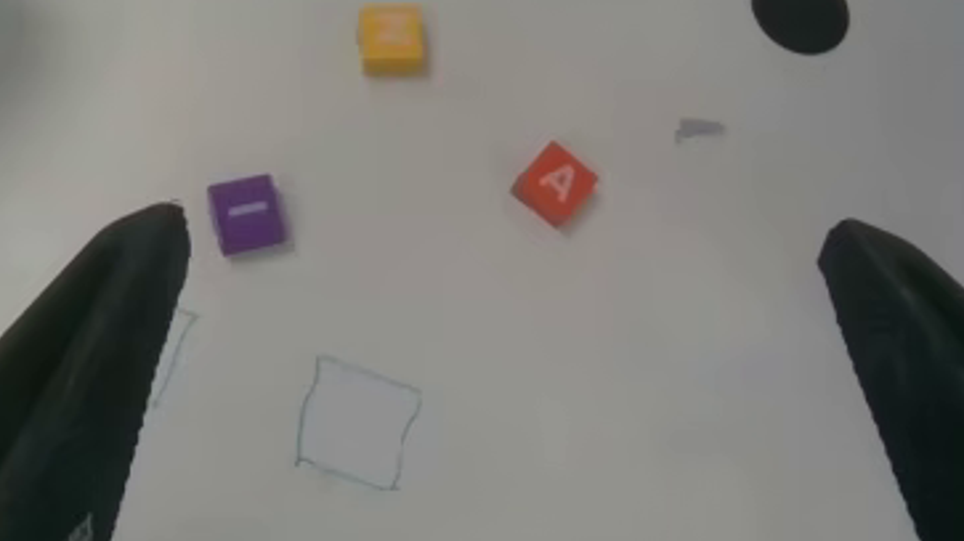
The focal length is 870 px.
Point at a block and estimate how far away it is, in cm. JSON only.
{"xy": [556, 184], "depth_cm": 41.7}
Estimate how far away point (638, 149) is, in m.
0.447
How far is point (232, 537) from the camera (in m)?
0.369
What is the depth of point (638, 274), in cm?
42.9
